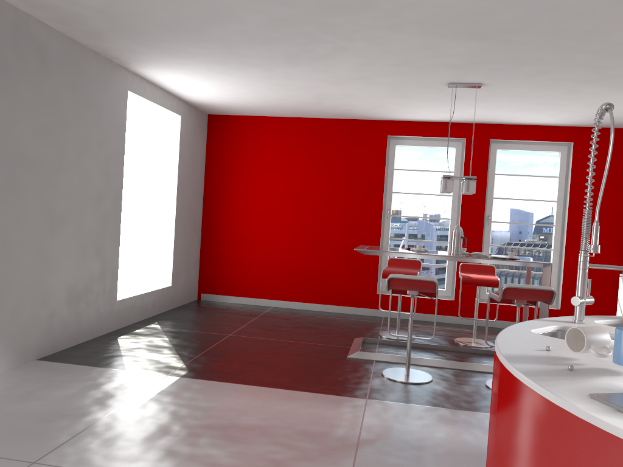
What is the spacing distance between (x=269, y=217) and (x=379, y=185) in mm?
1560

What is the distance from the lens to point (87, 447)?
9.13ft

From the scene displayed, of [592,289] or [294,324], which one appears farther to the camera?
[592,289]

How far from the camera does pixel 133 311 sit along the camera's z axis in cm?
578

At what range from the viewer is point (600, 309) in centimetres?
672

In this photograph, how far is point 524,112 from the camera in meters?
6.13

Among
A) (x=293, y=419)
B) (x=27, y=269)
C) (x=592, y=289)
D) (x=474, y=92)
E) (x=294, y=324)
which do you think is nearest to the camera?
(x=293, y=419)

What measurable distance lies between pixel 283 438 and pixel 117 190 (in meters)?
3.23

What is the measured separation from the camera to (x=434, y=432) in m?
3.30

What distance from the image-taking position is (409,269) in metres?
6.11

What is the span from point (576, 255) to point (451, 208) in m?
1.63

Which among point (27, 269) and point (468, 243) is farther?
point (468, 243)

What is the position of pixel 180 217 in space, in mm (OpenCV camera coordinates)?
(-1655, -204, 6843)

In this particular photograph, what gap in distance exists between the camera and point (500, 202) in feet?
23.0

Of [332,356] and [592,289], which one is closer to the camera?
[332,356]

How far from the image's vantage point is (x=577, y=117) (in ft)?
20.4

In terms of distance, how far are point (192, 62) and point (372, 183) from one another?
306 cm

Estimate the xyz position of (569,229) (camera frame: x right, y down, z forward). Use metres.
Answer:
(3.24, -0.05, 6.76)

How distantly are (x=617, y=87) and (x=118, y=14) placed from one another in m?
4.24

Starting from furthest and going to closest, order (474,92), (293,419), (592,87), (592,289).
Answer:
(592,289), (474,92), (592,87), (293,419)

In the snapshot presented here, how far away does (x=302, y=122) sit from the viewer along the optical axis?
23.9 feet

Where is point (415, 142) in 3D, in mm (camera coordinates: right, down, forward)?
(1385, -1207, 7159)

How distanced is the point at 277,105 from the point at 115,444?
467 cm
